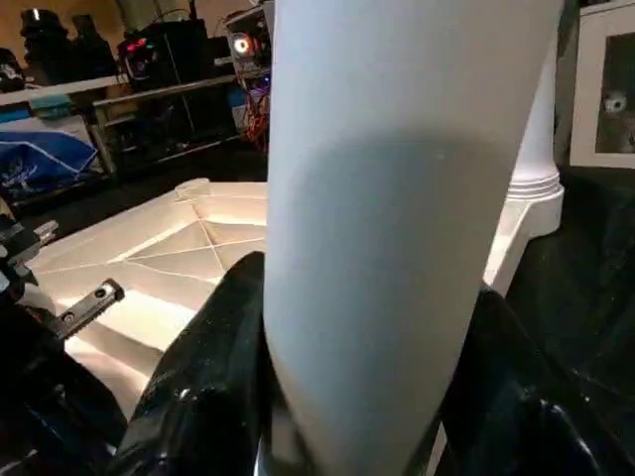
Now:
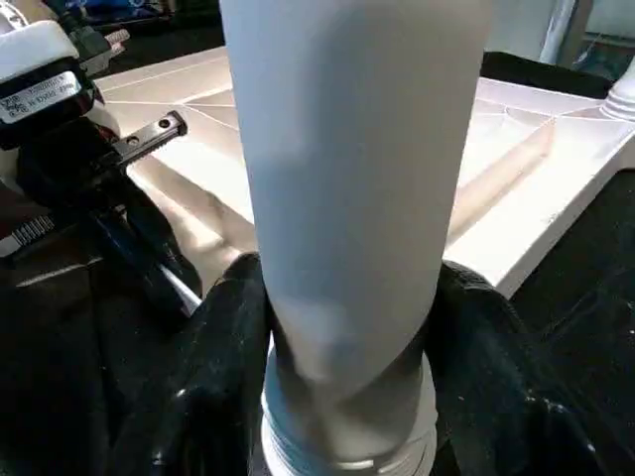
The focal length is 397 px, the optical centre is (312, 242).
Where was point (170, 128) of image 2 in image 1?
[106, 296]
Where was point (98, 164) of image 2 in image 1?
[32, 349]
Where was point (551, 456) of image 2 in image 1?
on the gripper
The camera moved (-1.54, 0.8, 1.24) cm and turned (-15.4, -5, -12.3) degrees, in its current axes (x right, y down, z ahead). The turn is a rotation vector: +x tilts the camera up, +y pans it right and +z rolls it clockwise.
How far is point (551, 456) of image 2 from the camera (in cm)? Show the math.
Same point in image 1: it moves with the camera, so can't triangulate
Depth by eye ≈ 5.9 cm
